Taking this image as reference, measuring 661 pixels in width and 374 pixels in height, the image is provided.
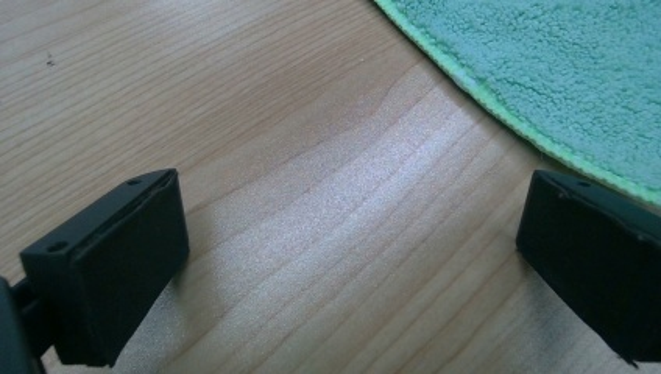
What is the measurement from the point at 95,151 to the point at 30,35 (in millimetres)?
61

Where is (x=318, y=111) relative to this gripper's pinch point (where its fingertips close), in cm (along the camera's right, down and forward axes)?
(-1.4, -2.7, 0.1)

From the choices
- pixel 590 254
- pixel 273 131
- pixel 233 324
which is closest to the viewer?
pixel 590 254

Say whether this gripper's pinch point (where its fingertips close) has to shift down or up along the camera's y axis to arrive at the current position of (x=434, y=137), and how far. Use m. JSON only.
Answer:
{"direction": "up", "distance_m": 0.018}

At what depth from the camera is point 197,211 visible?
0.325 feet

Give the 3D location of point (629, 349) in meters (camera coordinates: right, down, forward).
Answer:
(0.054, 0.029, 0.061)

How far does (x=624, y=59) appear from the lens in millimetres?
120

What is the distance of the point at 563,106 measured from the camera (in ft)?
0.371

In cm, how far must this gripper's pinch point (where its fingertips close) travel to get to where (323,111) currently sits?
3.0

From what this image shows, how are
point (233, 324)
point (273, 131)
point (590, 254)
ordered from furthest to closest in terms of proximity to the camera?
point (273, 131)
point (233, 324)
point (590, 254)

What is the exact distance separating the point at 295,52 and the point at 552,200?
0.095 metres

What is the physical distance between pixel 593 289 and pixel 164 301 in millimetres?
99

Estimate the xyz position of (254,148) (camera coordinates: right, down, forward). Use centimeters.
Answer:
(-2.4, -1.2, 10.7)

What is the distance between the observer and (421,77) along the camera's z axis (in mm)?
119

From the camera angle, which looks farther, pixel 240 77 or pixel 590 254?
pixel 240 77

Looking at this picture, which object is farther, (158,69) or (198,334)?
(158,69)

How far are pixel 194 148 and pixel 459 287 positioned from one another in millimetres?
89

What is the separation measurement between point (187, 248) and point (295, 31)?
8.7 cm

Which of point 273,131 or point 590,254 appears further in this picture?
point 273,131

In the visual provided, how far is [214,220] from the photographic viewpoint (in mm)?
98

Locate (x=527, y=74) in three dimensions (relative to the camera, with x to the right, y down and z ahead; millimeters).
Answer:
(69, -40, 118)

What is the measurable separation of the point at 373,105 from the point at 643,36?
0.342 feet

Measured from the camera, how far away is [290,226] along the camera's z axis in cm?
9.8

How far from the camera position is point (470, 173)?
105 millimetres

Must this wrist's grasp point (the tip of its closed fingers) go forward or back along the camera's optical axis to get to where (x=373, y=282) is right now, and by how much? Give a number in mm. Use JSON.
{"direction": "back", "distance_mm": 20}

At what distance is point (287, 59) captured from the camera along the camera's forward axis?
12.2 centimetres

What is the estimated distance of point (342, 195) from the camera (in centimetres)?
10.2
